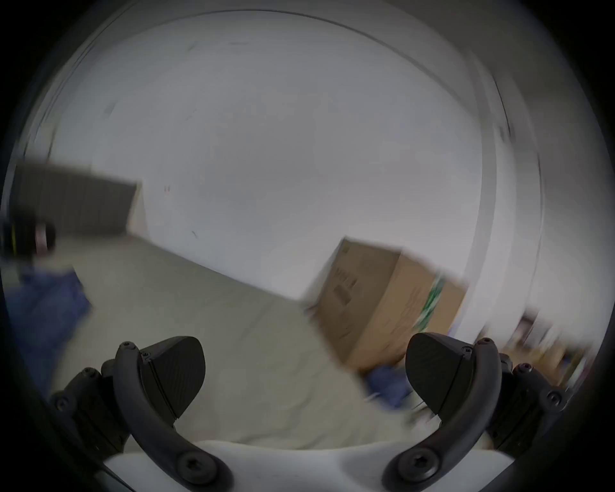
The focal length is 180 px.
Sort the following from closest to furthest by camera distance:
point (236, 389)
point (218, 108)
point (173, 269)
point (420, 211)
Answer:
point (236, 389) < point (173, 269) < point (218, 108) < point (420, 211)

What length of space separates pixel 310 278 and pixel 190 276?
0.73 m

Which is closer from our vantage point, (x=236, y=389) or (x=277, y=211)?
(x=236, y=389)

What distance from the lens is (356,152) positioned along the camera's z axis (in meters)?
1.12

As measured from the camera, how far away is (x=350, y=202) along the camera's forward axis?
1.16m

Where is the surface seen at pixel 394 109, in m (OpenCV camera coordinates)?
(0.718, -1.140, 1.119)

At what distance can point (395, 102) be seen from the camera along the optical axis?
1113mm

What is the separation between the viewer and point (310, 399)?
401 mm

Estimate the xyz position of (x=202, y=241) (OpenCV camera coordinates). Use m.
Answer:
(-0.675, -0.034, 1.047)

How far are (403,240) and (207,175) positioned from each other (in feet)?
4.77

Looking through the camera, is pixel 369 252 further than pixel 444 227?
No

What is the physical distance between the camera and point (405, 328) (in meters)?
0.62

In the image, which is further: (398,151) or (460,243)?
(460,243)

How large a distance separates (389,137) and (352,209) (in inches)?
26.55

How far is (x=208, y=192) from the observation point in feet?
3.35

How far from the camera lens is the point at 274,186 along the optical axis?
3.550 feet

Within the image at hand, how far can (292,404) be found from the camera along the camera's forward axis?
362mm

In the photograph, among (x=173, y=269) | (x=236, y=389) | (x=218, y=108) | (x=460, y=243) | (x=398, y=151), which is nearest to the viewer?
(x=236, y=389)

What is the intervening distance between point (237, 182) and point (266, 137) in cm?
35.1

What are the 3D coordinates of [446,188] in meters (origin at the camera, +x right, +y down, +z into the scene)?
(1.250, -0.523, 1.274)

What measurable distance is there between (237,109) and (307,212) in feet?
2.96

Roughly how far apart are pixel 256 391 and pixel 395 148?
1596 mm

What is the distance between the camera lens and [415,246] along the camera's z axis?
128.2cm
